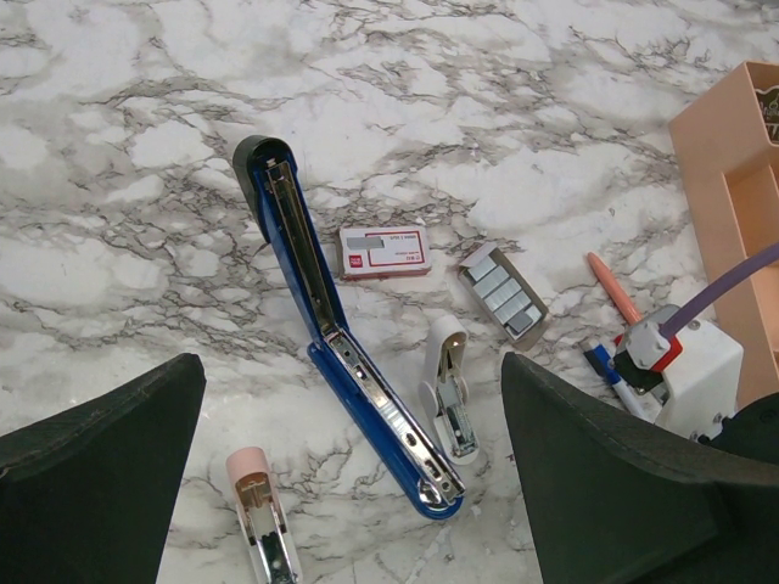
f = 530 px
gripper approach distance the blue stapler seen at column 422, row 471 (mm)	54
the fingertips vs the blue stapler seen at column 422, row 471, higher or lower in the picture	higher
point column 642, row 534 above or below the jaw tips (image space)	below
